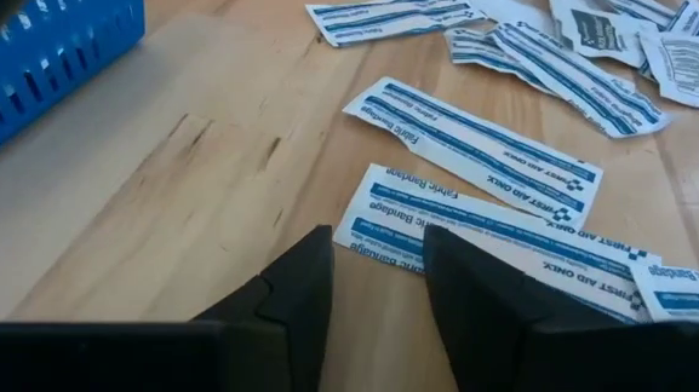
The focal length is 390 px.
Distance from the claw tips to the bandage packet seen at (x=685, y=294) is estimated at 3.4 inches.
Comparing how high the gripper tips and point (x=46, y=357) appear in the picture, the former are higher.
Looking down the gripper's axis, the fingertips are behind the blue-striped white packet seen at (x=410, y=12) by 4.9 inches.
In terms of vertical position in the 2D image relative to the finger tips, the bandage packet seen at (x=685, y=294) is further down.
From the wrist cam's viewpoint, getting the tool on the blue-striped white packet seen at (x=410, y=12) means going up.
